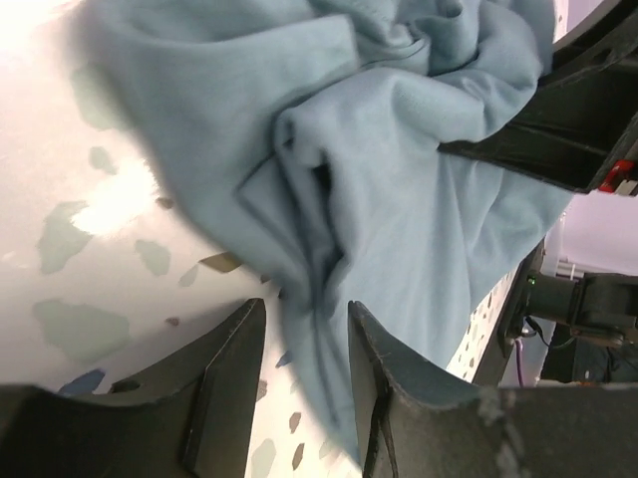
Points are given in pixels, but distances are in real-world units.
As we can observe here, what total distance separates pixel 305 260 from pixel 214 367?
0.228 ft

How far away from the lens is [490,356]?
49.3 cm

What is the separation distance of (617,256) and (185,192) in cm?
90.9

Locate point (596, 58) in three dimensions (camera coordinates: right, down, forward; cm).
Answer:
(11.7, -7.9, 16.6)

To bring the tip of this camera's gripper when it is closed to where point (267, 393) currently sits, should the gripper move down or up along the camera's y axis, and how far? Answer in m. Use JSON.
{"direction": "down", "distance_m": 0.041}

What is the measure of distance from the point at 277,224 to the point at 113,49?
2.66 inches

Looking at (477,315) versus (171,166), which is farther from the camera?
(477,315)

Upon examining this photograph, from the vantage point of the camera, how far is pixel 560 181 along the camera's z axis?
0.664ft

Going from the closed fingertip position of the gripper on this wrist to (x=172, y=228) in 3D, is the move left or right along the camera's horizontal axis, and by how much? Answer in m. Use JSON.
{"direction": "left", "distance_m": 0.038}

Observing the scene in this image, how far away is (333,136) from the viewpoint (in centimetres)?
12.1

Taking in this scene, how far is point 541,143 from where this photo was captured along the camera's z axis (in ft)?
0.656

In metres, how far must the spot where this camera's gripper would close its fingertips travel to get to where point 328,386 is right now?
0.062

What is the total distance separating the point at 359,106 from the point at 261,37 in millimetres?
37

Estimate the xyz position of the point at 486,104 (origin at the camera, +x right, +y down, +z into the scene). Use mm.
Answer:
(70, -60, 168)

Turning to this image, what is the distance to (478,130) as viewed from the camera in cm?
17.2

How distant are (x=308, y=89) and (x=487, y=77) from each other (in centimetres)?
8.9

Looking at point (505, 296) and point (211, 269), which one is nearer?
point (211, 269)

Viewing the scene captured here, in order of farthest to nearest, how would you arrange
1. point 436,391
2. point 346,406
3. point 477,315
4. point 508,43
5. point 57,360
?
1. point 477,315
2. point 346,406
3. point 508,43
4. point 57,360
5. point 436,391

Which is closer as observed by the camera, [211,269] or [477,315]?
[211,269]

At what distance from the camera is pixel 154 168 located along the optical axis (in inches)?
4.33

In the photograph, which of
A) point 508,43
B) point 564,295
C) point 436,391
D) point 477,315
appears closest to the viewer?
point 436,391

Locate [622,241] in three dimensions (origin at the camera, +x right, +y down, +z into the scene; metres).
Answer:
(0.577, -0.002, 0.746)

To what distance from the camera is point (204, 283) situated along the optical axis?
0.431 ft

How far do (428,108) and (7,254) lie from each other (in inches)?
5.44

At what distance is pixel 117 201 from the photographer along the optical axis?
10.4 cm

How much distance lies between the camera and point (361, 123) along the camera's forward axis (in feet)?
0.426

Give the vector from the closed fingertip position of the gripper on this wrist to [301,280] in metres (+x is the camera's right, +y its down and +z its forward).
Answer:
(-0.001, -0.010, 0.002)
